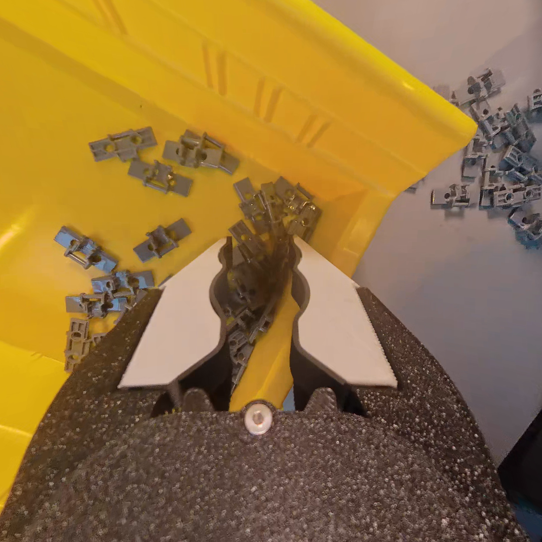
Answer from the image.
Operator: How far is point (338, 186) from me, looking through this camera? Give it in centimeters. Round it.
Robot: around 14 cm
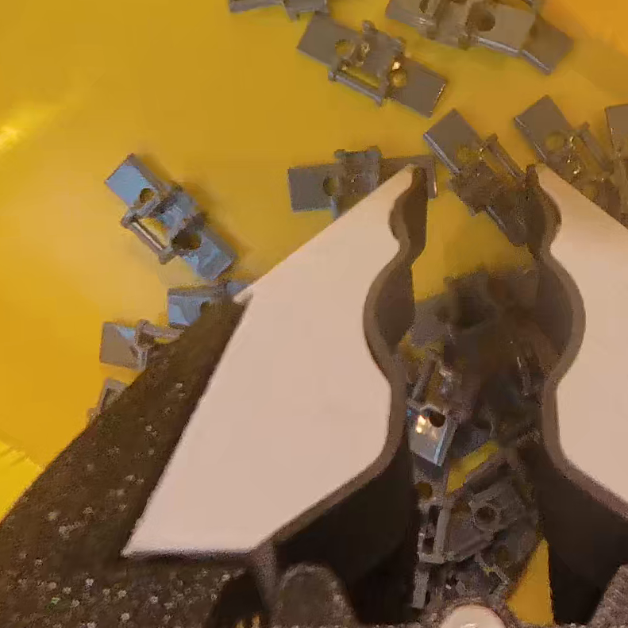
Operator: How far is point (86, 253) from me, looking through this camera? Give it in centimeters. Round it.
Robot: around 20 cm
